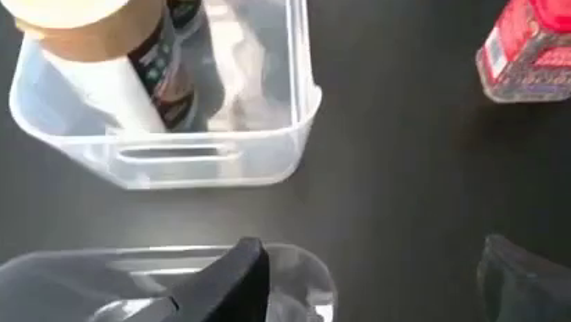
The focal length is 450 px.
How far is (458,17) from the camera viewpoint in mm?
343

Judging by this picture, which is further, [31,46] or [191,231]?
[191,231]

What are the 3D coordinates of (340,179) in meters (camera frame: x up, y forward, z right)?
(-0.012, 0.285, 0.035)

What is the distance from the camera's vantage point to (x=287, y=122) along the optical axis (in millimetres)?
303

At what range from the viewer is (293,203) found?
10.97 inches

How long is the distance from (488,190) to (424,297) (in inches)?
3.31

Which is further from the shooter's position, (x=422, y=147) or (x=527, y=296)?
(x=422, y=147)

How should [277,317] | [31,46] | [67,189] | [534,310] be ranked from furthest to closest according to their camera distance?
[67,189] → [277,317] → [31,46] → [534,310]

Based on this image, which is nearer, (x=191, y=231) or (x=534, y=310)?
(x=534, y=310)

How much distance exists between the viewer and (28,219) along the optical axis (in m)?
0.277

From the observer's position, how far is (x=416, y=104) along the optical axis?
0.308m

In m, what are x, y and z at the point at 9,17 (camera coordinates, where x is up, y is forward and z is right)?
(0.101, 0.342, -0.195)

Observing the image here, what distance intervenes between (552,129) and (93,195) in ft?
1.008

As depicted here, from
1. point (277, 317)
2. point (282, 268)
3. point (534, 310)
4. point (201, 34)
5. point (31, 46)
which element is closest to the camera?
point (534, 310)

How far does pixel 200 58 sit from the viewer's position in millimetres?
325

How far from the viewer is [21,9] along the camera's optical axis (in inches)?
7.36

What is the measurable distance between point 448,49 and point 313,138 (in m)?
0.128

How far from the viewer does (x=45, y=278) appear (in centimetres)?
18.9

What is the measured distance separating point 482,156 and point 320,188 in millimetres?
113

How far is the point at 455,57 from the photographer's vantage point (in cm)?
32.6

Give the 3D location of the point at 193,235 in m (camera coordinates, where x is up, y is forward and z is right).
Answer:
(-0.044, 0.271, -0.054)

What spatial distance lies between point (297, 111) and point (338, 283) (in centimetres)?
11.6
